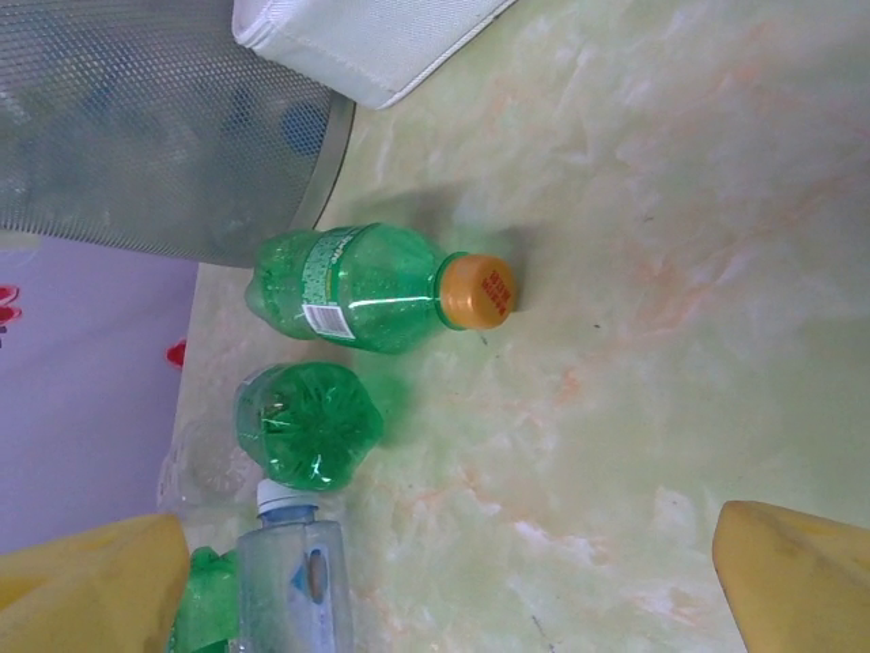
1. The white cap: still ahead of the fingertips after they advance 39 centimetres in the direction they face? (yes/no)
no
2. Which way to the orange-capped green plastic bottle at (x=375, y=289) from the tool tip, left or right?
Left, judging by the image.
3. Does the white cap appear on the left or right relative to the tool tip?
The answer is left.
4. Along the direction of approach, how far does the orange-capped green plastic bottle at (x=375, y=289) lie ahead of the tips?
14.1 centimetres from the fingertips.
